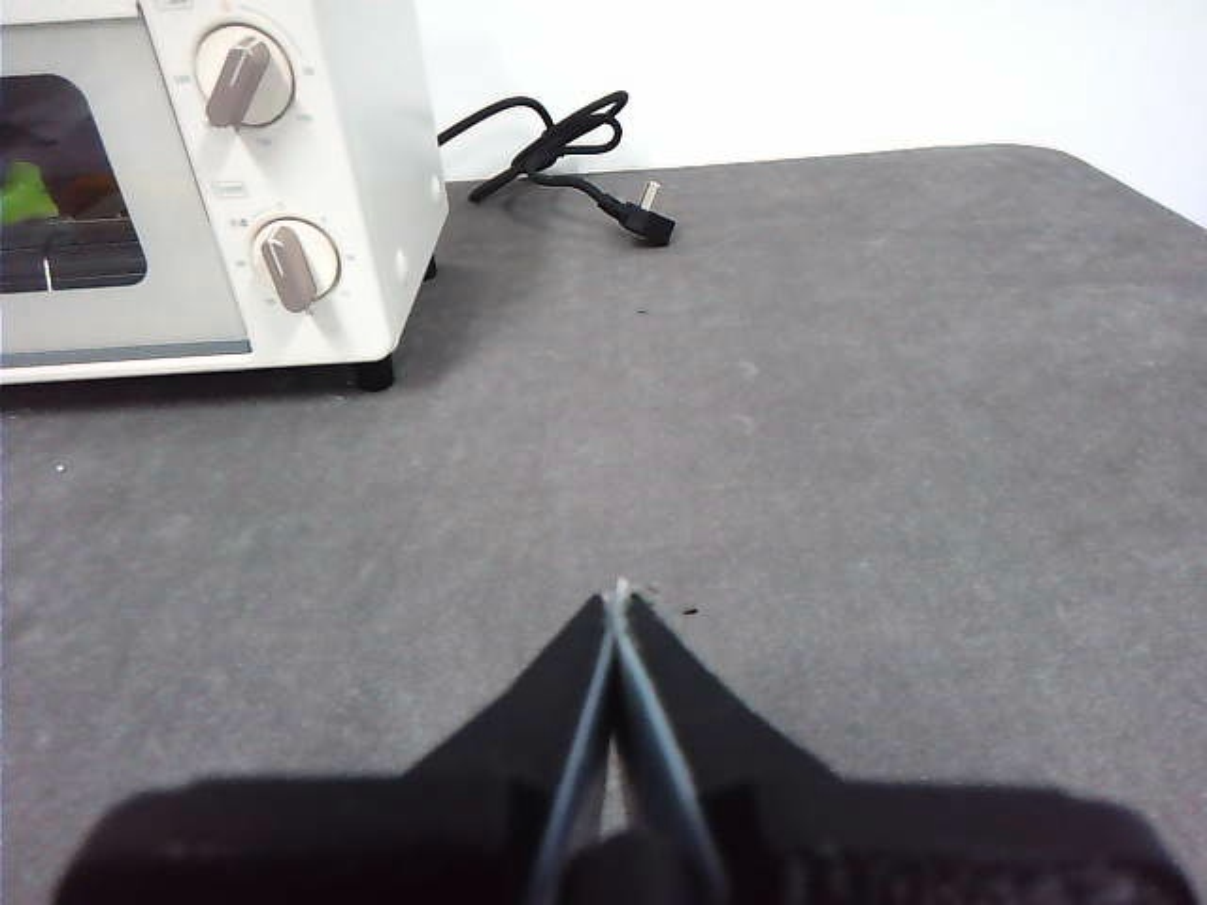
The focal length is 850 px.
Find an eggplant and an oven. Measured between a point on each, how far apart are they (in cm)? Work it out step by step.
Eggplant: pixel (29, 191), depth: about 35.5 cm
Oven: pixel (357, 114), depth: about 36.1 cm
Gap across the image: about 14.0 cm
Depth gap = 36.1 - 35.5 = 0.6 cm
Straight-line distance = sqrt(gap across the image^2 + depth gap^2) = sqrt(14.0^2 + 0.6^2) = 14.0 cm
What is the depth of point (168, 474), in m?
0.373
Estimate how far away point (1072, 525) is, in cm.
31.8
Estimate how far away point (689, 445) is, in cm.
37.4
